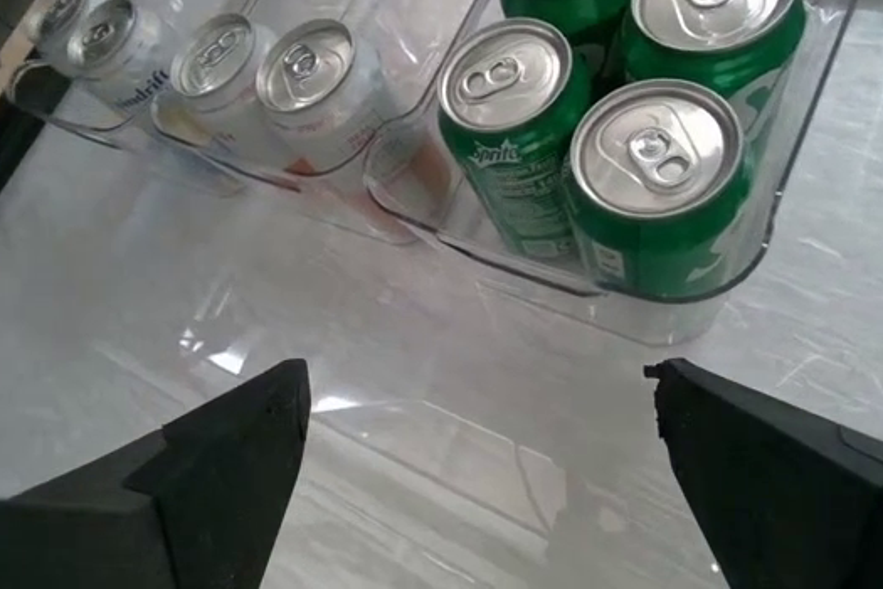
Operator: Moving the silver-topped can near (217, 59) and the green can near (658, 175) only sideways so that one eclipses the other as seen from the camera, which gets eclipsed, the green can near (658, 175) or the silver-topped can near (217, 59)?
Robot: The silver-topped can.
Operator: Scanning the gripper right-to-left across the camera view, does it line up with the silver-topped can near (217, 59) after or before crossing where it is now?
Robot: After.
